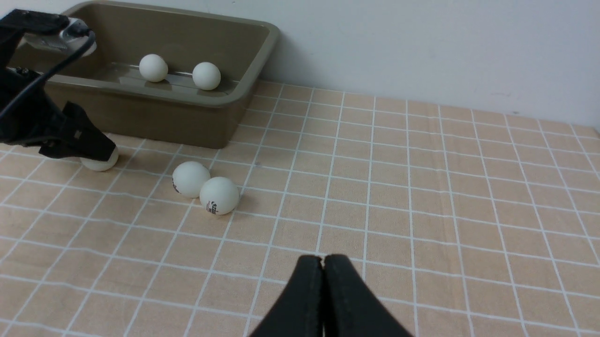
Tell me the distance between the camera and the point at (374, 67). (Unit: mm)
Somewhere near 627 millimetres.
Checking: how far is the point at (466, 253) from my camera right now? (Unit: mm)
The depth is 434 millimetres.
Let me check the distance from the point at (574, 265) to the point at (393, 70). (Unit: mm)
My estimate is 345 millimetres.
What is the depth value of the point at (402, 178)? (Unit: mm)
Around 515 millimetres.
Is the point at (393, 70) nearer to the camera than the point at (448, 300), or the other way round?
The point at (448, 300) is in front.
